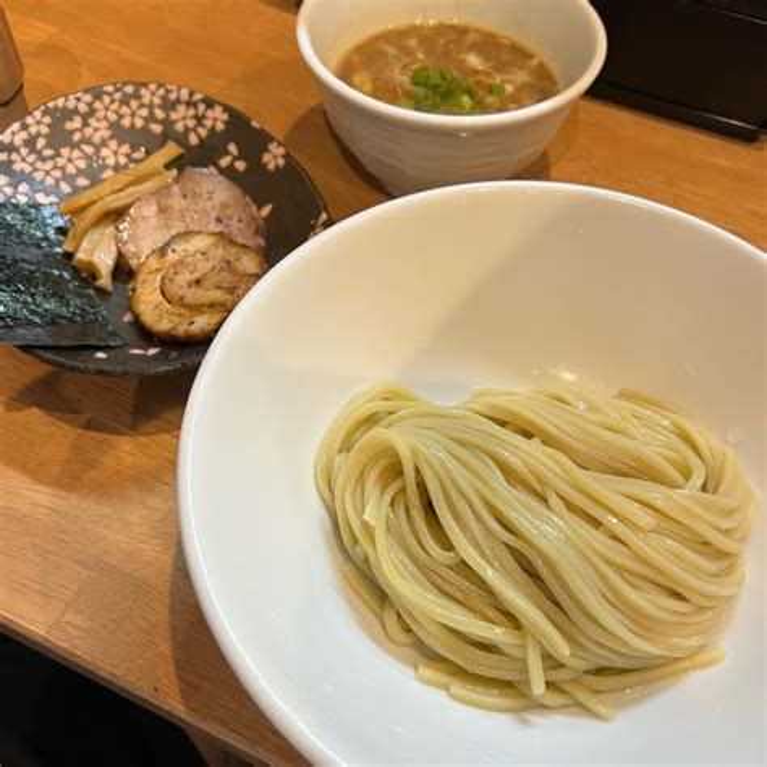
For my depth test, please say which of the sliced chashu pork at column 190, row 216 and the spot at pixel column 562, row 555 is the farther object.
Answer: sliced chashu pork at column 190, row 216
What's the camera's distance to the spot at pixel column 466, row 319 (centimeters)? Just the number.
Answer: 60.3
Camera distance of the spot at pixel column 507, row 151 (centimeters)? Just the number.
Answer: 63.3
